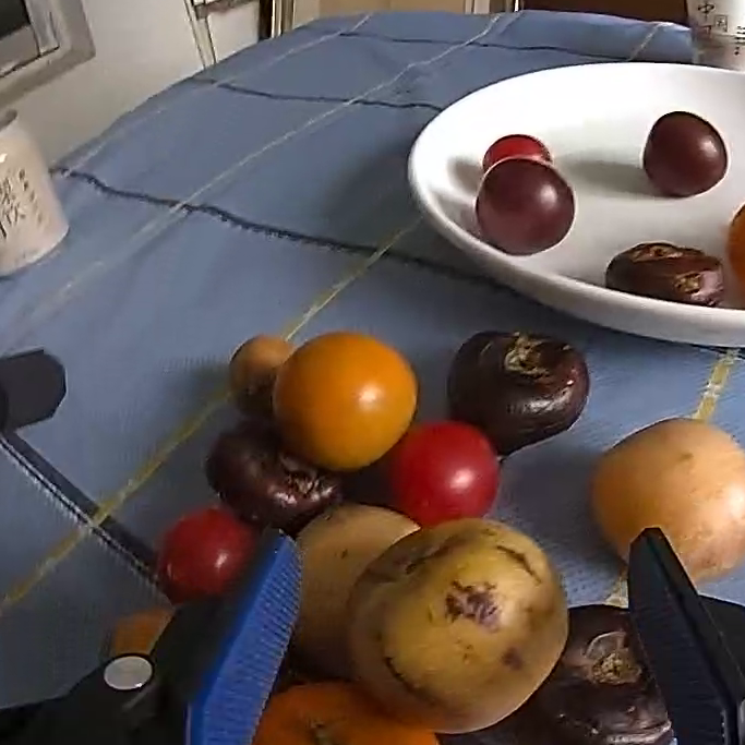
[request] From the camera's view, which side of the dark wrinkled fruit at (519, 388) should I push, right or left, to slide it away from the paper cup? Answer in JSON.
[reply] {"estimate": "right"}
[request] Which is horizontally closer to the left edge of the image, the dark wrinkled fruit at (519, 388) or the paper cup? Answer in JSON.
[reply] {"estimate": "the dark wrinkled fruit"}
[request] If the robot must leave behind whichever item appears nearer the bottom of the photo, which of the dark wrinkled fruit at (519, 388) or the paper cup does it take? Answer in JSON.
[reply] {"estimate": "the paper cup"}
